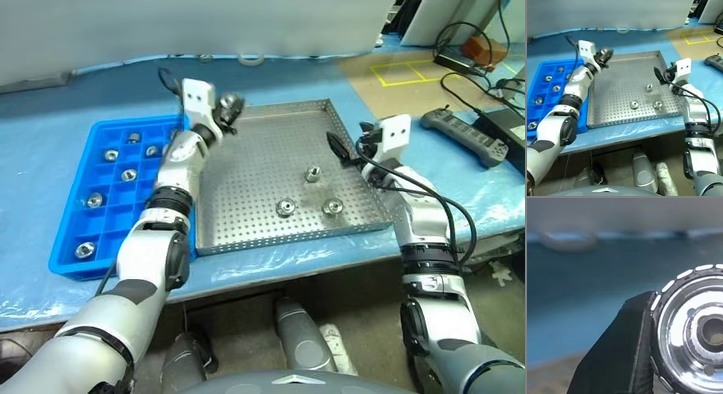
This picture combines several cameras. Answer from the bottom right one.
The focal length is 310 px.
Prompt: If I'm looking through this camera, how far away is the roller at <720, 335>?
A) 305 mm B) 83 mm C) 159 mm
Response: B) 83 mm

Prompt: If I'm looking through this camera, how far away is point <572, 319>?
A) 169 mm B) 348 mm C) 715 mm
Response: B) 348 mm

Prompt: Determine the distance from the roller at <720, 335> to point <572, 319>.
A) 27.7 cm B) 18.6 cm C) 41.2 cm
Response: A) 27.7 cm

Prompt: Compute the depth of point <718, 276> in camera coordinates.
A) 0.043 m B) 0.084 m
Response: B) 0.084 m

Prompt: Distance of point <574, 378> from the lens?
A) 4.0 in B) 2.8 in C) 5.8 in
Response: B) 2.8 in

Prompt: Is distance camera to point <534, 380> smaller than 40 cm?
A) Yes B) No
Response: A) Yes

